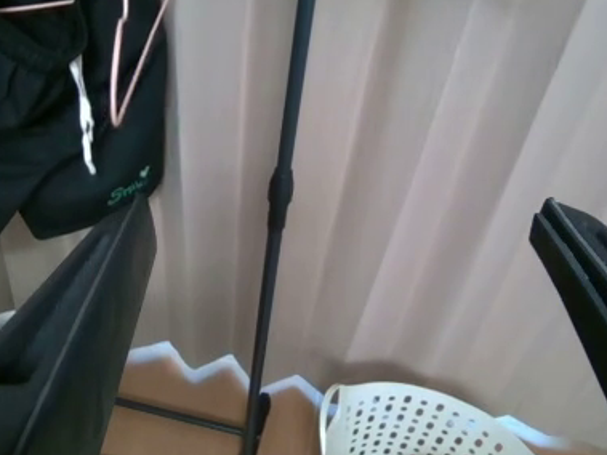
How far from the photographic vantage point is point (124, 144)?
85.8 centimetres

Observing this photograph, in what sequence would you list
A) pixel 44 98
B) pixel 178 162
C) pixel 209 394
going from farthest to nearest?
pixel 209 394
pixel 178 162
pixel 44 98

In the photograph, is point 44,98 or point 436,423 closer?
point 44,98

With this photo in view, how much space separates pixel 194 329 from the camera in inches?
52.10

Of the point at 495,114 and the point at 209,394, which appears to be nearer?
the point at 495,114

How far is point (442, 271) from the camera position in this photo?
111.0 cm

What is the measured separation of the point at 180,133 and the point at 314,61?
11.35 inches

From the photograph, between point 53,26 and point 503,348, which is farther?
point 503,348

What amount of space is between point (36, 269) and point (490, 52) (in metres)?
1.126

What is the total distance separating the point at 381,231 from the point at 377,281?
13.4 centimetres

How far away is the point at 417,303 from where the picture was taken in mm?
1190

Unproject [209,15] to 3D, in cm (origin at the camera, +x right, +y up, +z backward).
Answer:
(-15.4, 34.7, -86.2)

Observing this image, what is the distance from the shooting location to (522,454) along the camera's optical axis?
3.374 ft

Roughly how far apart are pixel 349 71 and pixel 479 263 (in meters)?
0.475

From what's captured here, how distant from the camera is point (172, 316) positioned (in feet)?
4.481

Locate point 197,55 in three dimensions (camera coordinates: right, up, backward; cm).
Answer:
(-18.1, 29.4, -90.1)

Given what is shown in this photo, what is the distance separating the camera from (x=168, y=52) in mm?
882

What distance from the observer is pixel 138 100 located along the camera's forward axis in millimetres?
835

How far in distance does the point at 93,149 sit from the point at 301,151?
36.0cm

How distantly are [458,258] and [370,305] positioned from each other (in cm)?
23.4

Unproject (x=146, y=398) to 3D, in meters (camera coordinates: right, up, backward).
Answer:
(-0.418, -0.457, -1.373)

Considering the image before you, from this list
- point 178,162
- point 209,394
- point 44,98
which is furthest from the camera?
point 209,394

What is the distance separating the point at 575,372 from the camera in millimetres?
1238
